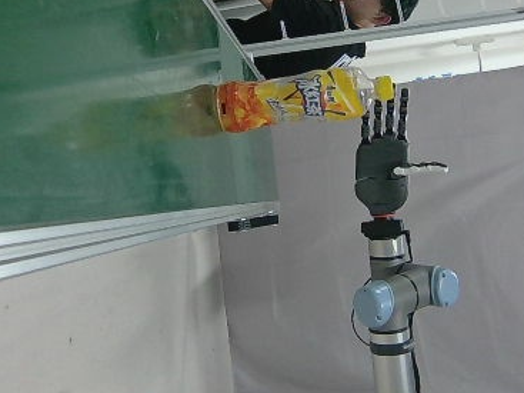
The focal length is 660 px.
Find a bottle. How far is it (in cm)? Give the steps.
Location: (291, 97)
Edges: (302, 74), (307, 117)
Size in the image = sqrt((307 - 302)^2 + (117 - 74)^2) = 43 px
True size ≈ 5.8 cm
Depth = focal length * true size / size in the image = 660 * 5.8 / 43 = 89.0 cm
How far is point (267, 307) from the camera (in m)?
1.673
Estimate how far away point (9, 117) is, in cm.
27.1
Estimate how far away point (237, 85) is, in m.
0.853
